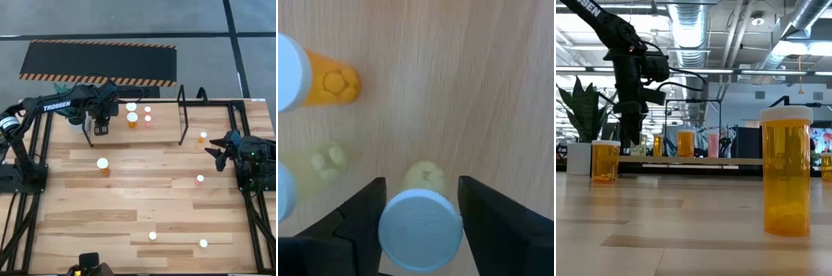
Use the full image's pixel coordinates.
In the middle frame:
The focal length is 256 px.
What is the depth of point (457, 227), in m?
0.075
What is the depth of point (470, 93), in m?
0.129
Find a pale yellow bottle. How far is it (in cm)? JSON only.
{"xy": [421, 224], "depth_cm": 7.7}
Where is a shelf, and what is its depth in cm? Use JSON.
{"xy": [474, 93], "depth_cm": 12.9}
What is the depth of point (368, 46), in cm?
13.4
